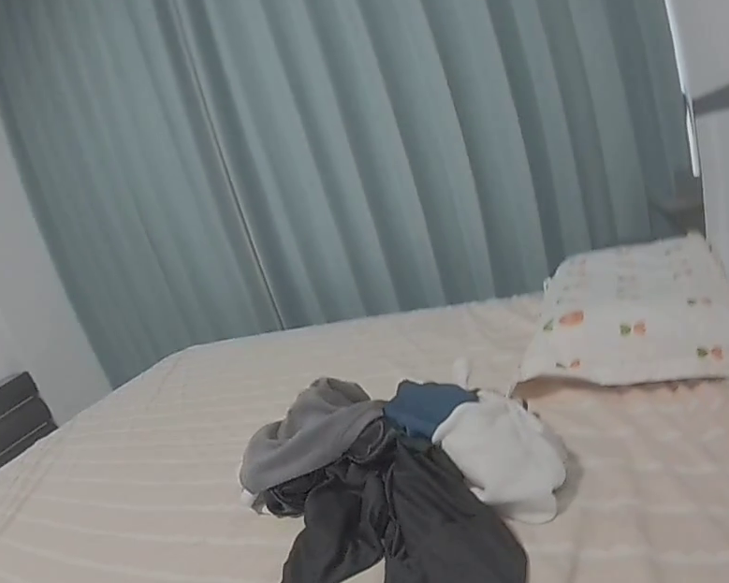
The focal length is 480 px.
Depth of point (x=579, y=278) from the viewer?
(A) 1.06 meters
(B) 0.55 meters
(A)

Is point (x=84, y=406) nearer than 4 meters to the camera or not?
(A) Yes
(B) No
(A)

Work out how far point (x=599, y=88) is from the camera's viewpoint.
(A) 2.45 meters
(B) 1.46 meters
(B)

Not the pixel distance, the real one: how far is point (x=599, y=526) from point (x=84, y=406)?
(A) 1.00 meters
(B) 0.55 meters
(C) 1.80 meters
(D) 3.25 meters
(D)

